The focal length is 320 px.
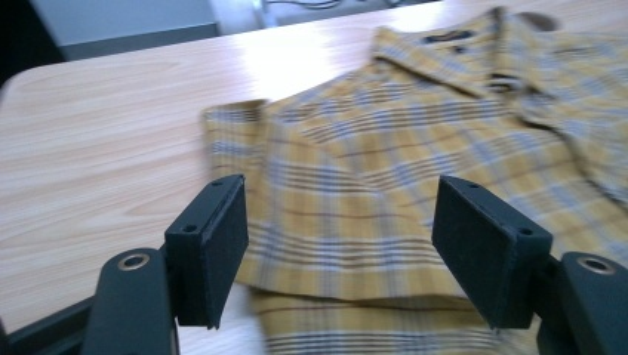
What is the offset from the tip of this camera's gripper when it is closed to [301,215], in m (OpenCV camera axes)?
(-0.017, 0.015, 0.082)

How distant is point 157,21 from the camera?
1.374 meters

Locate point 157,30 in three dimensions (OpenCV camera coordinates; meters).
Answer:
(-0.685, -0.647, 1.398)

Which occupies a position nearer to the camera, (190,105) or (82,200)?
(82,200)

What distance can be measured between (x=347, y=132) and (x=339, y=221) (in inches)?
2.59

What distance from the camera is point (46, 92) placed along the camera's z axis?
0.283 meters

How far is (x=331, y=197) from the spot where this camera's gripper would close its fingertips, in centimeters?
8.9

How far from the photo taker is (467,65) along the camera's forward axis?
11.56 inches

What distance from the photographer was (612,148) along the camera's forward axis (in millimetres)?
220

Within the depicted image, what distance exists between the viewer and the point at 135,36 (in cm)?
138.0

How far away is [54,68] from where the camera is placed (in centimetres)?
30.5

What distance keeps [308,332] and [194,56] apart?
0.923 feet

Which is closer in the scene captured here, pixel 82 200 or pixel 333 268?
pixel 333 268

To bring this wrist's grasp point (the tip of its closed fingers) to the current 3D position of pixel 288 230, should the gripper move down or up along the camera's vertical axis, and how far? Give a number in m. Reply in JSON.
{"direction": "down", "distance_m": 0.023}

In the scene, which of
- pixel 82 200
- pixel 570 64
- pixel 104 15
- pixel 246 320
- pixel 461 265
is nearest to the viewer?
pixel 461 265

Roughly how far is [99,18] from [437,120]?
153.4 centimetres

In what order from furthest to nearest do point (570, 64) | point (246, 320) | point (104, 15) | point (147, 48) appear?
point (147, 48)
point (104, 15)
point (570, 64)
point (246, 320)

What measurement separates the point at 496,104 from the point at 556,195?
0.088 metres

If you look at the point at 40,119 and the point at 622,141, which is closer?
the point at 622,141

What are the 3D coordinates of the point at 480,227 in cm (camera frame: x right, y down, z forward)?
(4.2, 1.2, 8.1)

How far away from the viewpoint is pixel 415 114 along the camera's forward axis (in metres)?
0.243

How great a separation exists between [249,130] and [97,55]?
1528 millimetres

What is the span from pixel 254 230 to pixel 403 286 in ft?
0.284

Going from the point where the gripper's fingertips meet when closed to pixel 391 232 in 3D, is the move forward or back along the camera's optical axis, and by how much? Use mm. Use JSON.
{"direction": "forward", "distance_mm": 73}

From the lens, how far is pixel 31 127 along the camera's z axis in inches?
10.02

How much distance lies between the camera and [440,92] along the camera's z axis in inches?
10.42

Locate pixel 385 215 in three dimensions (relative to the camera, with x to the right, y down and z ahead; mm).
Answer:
(43, 23, 194)
